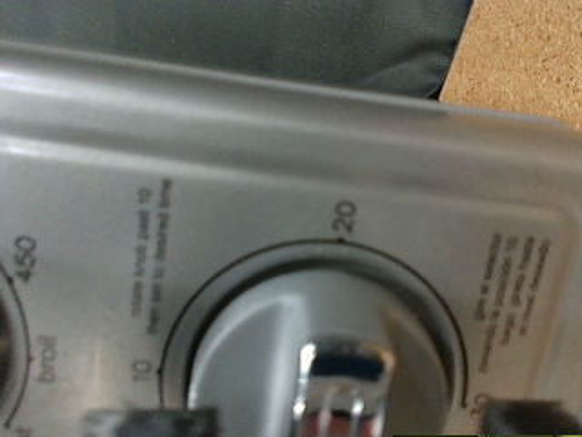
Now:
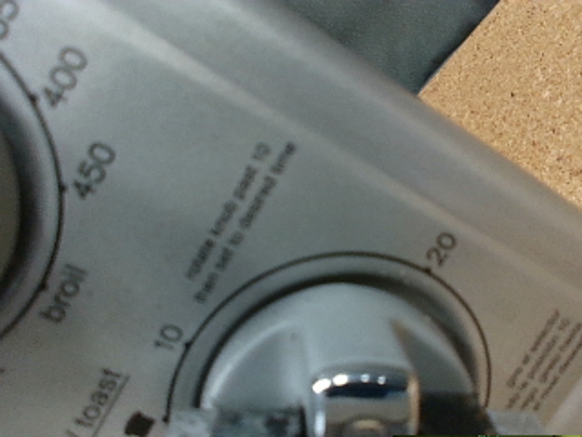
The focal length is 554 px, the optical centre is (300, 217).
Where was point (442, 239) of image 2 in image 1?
[341, 208]
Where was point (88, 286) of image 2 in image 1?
[61, 348]
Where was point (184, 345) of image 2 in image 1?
[156, 372]
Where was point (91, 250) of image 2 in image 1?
[51, 319]
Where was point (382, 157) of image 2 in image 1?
[250, 159]
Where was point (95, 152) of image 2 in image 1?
[21, 244]
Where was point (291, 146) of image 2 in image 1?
[167, 180]
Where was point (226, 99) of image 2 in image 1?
[97, 164]
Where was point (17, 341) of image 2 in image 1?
[30, 406]
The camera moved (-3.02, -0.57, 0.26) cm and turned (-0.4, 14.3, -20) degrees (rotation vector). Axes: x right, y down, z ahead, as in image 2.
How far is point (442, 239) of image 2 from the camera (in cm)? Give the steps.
Match in image 1: (341, 208)
Lens distortion: small
With the camera's turn undone = (341, 208) rotated by (0.4, -14.3, 20) degrees = (206, 195)
Parallax in x = 206 - 442 = -236 px
Pixels from centre = 206 - 300 = -94 px
Depth = (focal length * move right - pixels from centre * move ahead) / parallax = (554 * (-3.02) - (-94) * 0.26) / (-236) = (-1673.08 - (-24.44)) / (-236) = -1648.64 / (-236) = 7.0 cm
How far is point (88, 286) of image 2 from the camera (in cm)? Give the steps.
Match in image 1: (61, 348)
Lens distortion: small
With the camera's turn undone = (61, 348) rotated by (0.4, -14.3, 20) degrees = (-162, 234)
Parallax in x = -162 - 88 = -250 px
Pixels from centre = -162 - 300 = -462 px
Depth = (focal length * move right - pixels from centre * move ahead) / parallax = (554 * (-3.02) - (-462) * 0.26) / (-250) = (-1673.08 - (-120.12)) / (-250) = -1552.96 / (-250) = 6.2 cm
